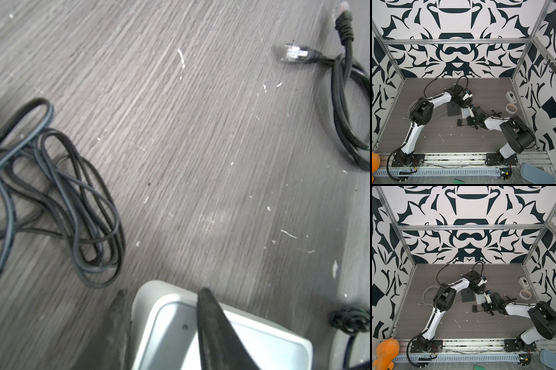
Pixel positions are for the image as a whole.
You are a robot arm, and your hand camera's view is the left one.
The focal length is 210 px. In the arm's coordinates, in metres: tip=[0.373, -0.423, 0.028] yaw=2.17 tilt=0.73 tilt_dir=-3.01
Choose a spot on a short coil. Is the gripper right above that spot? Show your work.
Short coil: pixel (369, 166)
Where the gripper would land: (160, 305)
Error right in the picture ≈ 0.214 m
Error up in the picture ≈ 0.079 m
Picture right, in the arm's axes = (cos(yaw), sin(yaw)) = (cos(2.17), sin(2.17)) = (-0.564, 0.826)
Picture up, in the arm's axes = (-sin(yaw), cos(yaw)) = (-0.826, -0.564)
Move = error right · picture right + error up · picture up = 0.214 · (-0.564, 0.826) + 0.079 · (-0.826, -0.564) = (-0.186, 0.132) m
Goal = tip + move = (0.373, -0.423) + (-0.186, 0.132) = (0.187, -0.291) m
Distance to move = √((-0.186)² + 0.132²) = 0.228 m
Lined up (within 0.02 m)? 0.228 ≥ 0.02, so no
